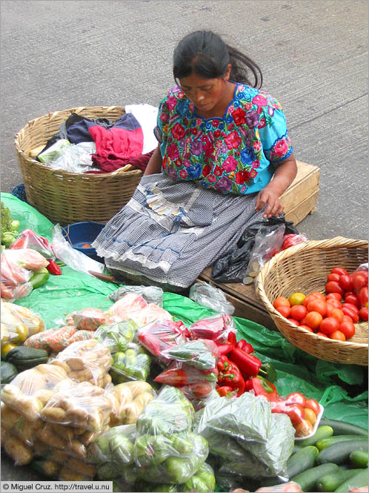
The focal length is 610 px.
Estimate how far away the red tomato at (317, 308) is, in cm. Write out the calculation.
Edges: (307, 304), (326, 310)
Real size ≈ 9.6 cm
Apparent size = √((326 − 307)² + (310 − 304)²) = 20 px
Distance from the camera = focal length × real size ÷ apparent size = 610 × 9.6 ÷ 20 = 292.8 cm
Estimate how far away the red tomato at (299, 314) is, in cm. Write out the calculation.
Edges: (290, 313), (307, 313)
Real size ≈ 8.1 cm
Apparent size = 307 − 290 = 17 px
Distance from the camera = focal length × real size ÷ apparent size = 610 × 8.1 ÷ 17 = 290.6 cm
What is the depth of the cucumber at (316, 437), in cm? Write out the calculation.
Edges: (297, 445), (331, 427)
Real size ≈ 15.0 cm
Apparent size = √((331 − 297)² + (445 − 427)²) = 38 px
Distance from the camera = focal length × real size ÷ apparent size = 610 × 15.0 ÷ 38 = 240.8 cm
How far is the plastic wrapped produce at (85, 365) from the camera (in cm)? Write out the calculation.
Edges: (51, 361), (111, 361)
Real size ≈ 21.7 cm
Apparent size = 111 − 51 = 60 px
Distance from the camera = focal length × real size ÷ apparent size = 610 × 21.7 ÷ 60 = 220.6 cm
